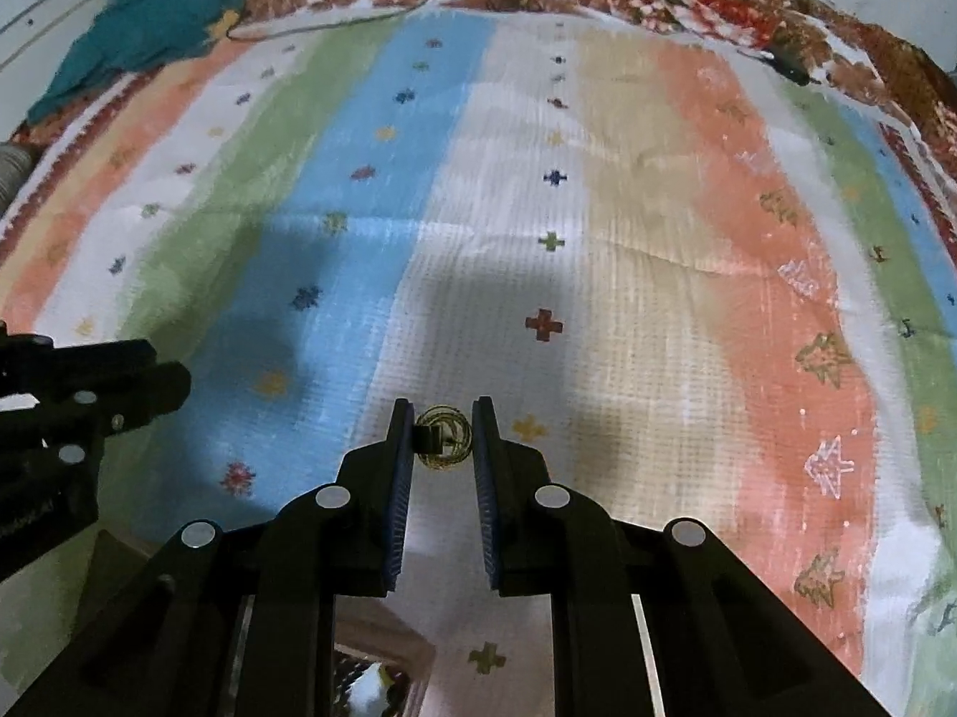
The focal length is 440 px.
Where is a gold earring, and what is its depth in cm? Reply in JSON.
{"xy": [444, 438], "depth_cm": 11.5}
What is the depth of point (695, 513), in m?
0.173
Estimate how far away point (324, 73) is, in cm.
41.7
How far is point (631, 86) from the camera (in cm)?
37.5
